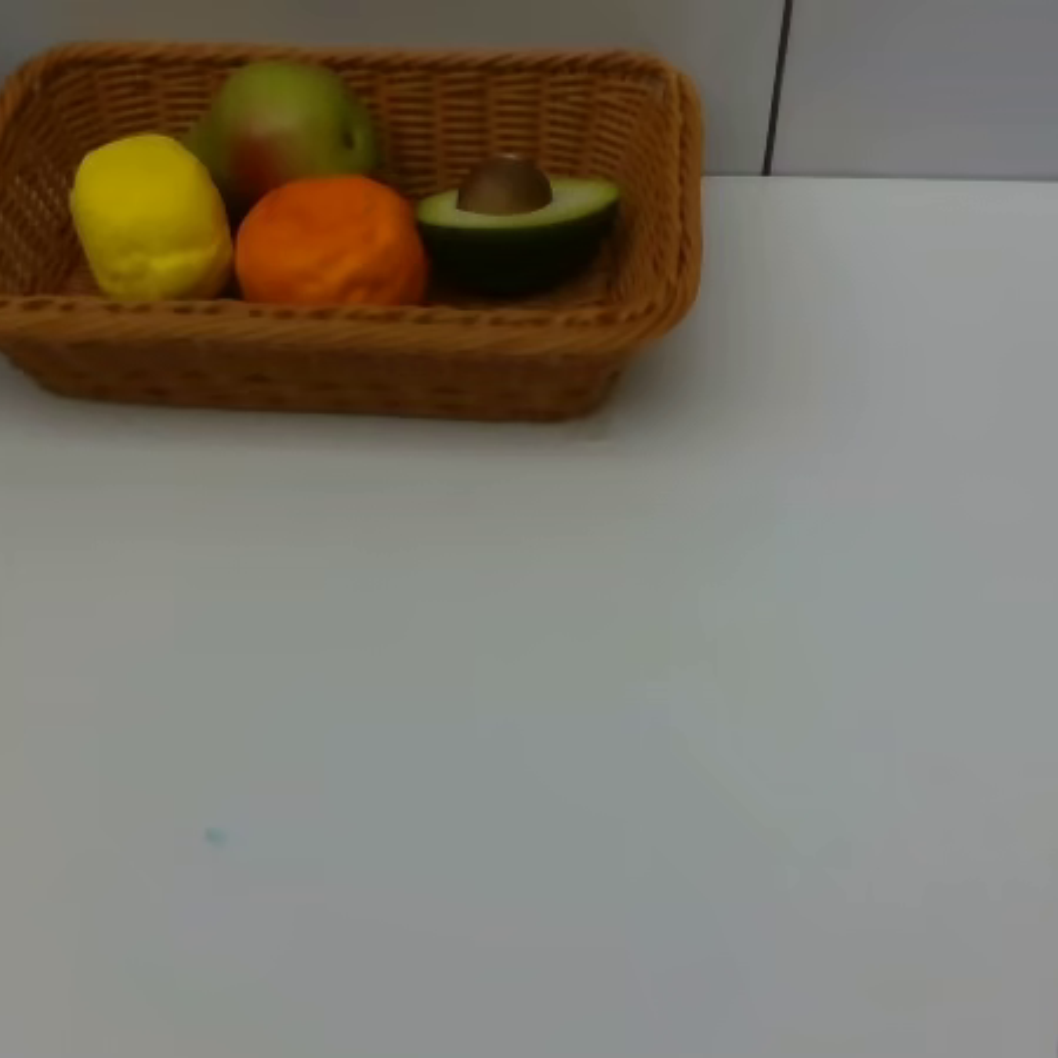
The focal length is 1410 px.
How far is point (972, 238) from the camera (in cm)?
63.5
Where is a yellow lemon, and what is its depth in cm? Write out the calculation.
Pixel: (149, 210)
Opposite edges: (80, 237), (222, 206)
Size in the image = sqrt((222 - 80)^2 + (237 - 206)^2) = 145 px
True size: about 5.7 cm
Depth = focal length * true size / size in the image = 1410 * 5.7 / 145 = 55.4 cm
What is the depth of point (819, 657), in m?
0.478
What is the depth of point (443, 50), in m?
0.613
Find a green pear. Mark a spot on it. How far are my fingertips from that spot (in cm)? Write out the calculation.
Where the fingertips would meet: pixel (528, 939), depth: about 12.0 cm
Green pear: pixel (283, 123), depth: about 56.7 cm
Ahead = object depth - fingertip depth = 56.7 - 12.0 = 44.7 cm
Right of the fingertips: about -8.0 cm
Down from the fingertips: about -21.1 cm
Straight-line distance = sqrt(ahead^2 + right^2 + down^2) = sqrt(44.7^2 + (-8.0)^2 + (-21.1)^2) = 50.1 cm
